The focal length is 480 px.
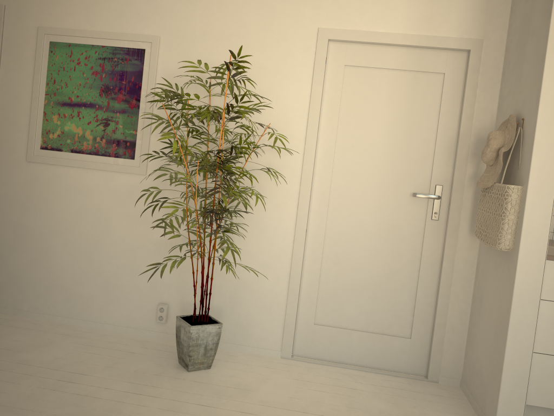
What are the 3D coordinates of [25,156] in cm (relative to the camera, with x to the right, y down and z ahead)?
(-166, -31, 316)

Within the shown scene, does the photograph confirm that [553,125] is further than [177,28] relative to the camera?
No

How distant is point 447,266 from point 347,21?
1.57 meters

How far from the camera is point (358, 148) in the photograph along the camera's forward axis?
292 cm

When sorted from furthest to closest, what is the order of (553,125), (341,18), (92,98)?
(92,98)
(341,18)
(553,125)

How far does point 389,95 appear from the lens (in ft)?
9.48

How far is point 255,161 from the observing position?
117 inches

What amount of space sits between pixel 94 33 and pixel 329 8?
4.89 ft

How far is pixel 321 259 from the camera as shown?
117 inches

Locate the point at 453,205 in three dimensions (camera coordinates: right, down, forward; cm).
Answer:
(103, 1, 282)

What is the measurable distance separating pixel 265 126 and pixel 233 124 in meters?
0.20

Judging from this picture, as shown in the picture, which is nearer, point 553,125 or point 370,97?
point 553,125

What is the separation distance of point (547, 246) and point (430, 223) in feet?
2.48

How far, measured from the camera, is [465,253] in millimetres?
2825

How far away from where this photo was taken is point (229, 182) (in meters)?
2.54

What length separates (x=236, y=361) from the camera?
2.85 meters

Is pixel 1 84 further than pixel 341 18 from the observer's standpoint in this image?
Yes

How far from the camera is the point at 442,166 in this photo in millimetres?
2854

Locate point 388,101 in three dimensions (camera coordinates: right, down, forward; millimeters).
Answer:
(670, -622, 2890)

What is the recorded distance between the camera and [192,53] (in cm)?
300

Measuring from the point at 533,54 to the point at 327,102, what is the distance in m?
1.12

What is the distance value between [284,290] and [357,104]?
48.0 inches

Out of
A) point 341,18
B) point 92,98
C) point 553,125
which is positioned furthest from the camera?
point 92,98
